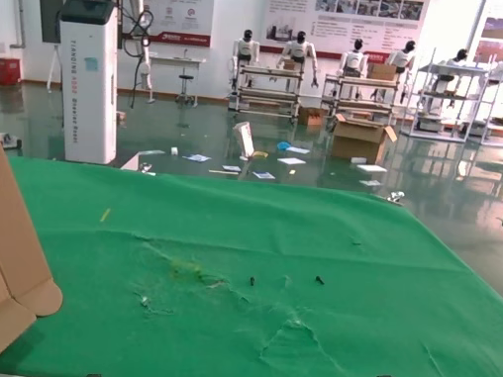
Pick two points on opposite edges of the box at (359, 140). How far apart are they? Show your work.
Physical span ~ 54.3 cm
Endpoints: (334, 135), (383, 145)
Span in the image = sqrt((383 - 334)**2 + (145 - 135)**2) = 50 px
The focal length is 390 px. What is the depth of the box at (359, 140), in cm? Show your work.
Depth = focal length * physical span / span in the image = 390 * 54.3 / 50 = 423.5 cm
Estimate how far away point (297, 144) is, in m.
4.865
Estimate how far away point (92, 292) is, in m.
0.431
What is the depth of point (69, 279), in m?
0.450
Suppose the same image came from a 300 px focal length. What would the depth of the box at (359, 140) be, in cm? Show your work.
Depth = focal length * physical span / span in the image = 300 * 54.3 / 50 = 325.8 cm
